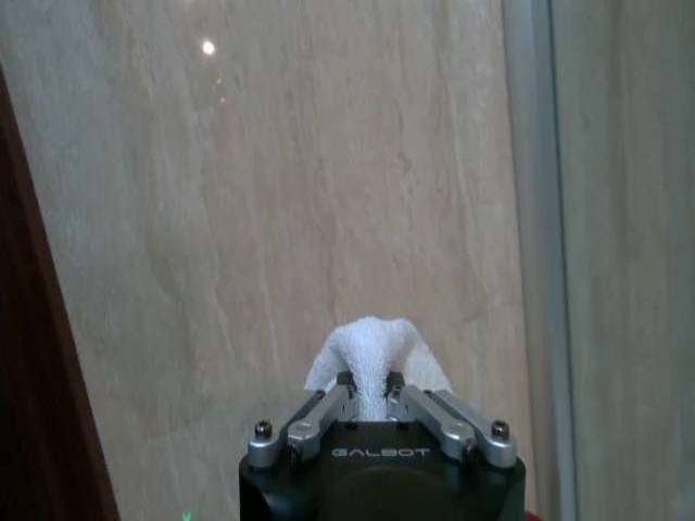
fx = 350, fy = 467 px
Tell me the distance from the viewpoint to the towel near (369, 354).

0.197 metres

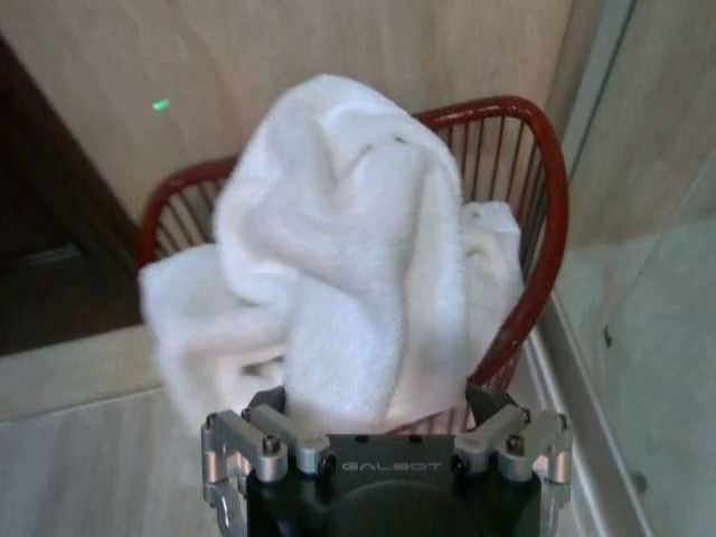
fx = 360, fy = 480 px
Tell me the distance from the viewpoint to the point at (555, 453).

0.142 metres

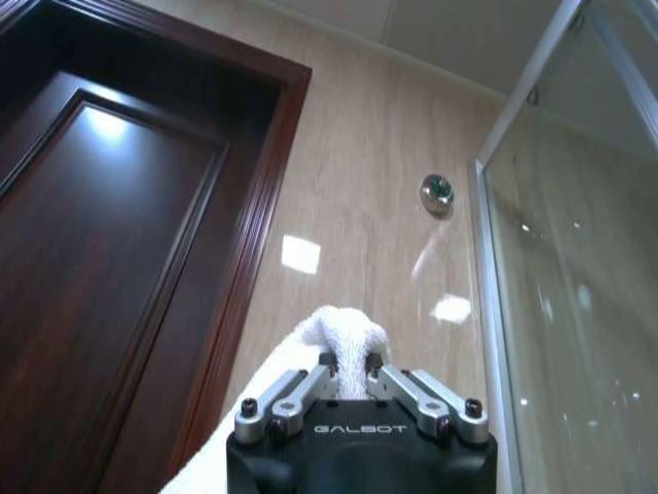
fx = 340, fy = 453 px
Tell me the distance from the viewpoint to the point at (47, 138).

0.858 metres

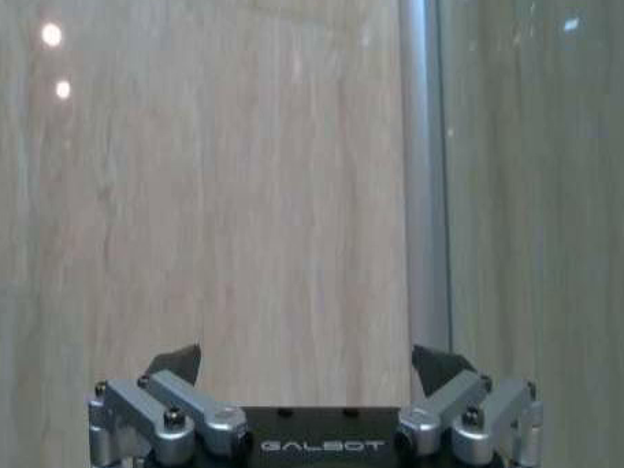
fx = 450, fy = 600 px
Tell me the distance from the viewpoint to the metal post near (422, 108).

0.555 metres

